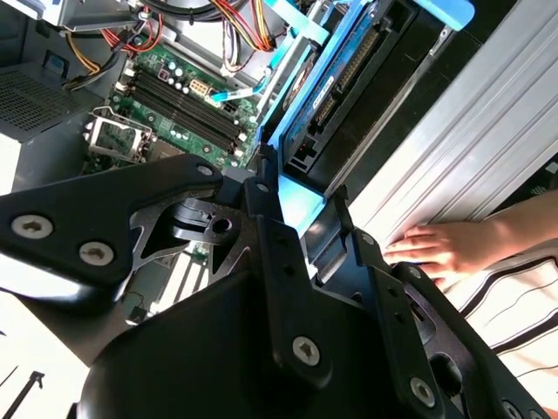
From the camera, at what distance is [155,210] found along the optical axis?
9.0cm

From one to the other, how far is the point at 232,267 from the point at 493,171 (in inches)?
18.33

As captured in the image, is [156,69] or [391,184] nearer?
[156,69]

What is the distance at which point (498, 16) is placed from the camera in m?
0.213

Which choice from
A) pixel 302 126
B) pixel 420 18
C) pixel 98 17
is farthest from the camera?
pixel 98 17

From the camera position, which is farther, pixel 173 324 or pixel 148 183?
pixel 148 183

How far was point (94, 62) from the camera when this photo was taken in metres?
0.391

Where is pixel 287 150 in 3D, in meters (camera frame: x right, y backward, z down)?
(0.004, -0.155, -0.025)

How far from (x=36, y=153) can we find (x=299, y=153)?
291mm

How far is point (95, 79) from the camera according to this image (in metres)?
0.389

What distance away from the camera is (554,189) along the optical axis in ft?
1.739

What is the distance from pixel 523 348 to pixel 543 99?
0.375 meters

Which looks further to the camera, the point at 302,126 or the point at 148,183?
the point at 302,126

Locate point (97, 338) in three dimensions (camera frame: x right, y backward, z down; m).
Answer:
(-0.033, -0.063, 0.024)

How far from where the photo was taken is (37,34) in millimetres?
380

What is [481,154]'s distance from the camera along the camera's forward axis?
44.0 centimetres

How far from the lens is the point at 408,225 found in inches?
19.56

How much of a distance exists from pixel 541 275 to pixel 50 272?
0.675 metres

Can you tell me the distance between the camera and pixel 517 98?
0.405m

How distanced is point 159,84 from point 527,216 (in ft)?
1.705

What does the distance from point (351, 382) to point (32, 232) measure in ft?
0.224

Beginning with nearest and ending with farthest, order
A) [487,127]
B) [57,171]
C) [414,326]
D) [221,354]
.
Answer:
[221,354]
[414,326]
[57,171]
[487,127]

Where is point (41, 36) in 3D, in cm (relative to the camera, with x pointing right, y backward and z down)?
(-26.4, -38.1, -19.1)
